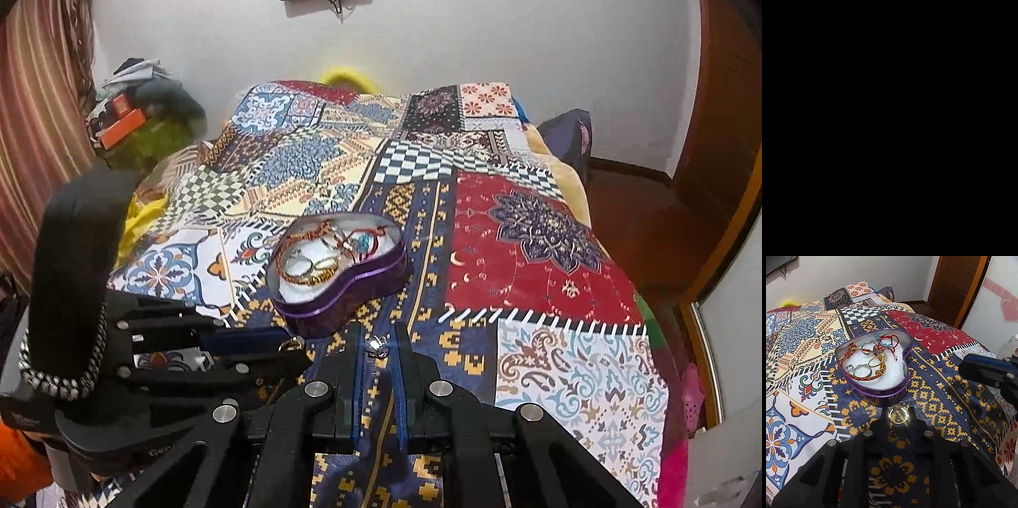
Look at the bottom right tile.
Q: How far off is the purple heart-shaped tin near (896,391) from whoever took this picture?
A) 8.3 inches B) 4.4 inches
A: B
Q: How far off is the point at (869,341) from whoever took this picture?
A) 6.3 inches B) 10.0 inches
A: A
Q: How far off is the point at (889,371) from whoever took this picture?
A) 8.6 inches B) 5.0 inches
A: B
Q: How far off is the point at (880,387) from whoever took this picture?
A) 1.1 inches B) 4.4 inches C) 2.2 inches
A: B
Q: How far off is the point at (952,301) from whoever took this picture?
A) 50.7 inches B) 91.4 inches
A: A
